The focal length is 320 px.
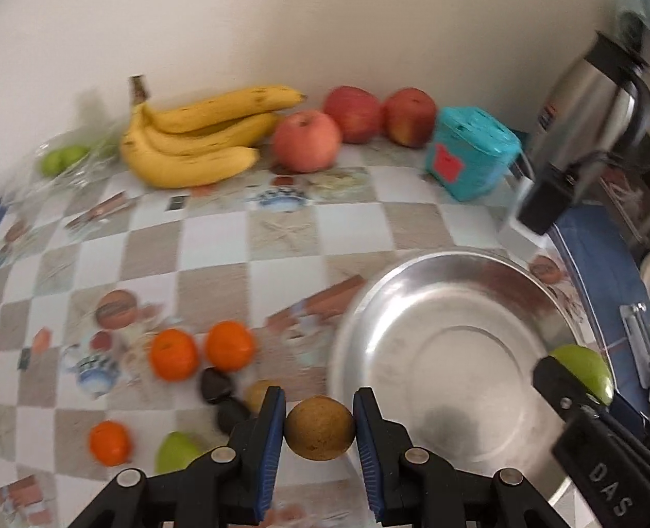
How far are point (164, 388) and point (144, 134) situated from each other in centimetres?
29.0

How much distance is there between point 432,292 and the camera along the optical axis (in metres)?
0.259

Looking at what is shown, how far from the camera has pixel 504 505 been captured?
46 millimetres

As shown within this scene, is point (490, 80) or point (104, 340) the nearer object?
point (104, 340)

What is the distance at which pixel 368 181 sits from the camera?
13.30 inches

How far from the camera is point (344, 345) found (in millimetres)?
204

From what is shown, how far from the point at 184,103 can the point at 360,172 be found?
0.267 meters

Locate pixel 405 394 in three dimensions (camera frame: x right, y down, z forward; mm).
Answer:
(61, 96, 216)

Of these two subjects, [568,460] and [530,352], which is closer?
[568,460]

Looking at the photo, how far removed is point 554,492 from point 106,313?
1.345 feet

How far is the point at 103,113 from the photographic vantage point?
0.343m

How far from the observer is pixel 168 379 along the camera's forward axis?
7.75 inches

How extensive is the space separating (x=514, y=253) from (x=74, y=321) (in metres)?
0.458

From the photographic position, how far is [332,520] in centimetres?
16.3

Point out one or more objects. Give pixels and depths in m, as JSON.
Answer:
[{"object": "small brown fruit", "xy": [320, 427], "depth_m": 0.096}, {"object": "steel bowl", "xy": [444, 320], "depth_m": 0.251}]

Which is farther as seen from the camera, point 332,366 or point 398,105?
point 398,105

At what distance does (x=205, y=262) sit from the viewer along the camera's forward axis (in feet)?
0.888

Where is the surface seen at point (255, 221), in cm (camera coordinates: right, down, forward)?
(-6.6, -4.2, 29.8)
